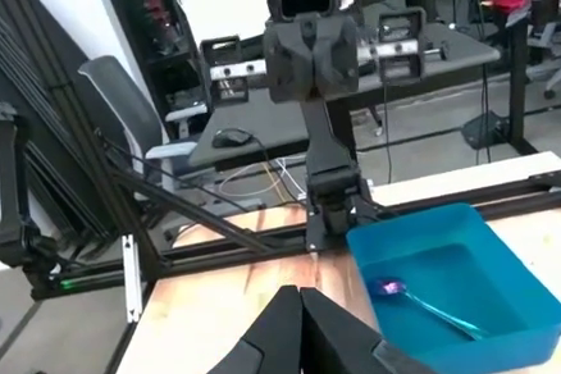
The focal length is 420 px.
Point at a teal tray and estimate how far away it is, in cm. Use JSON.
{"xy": [519, 314], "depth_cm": 50.0}
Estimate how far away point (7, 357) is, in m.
2.073
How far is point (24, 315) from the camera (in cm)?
235.9
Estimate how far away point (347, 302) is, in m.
0.609
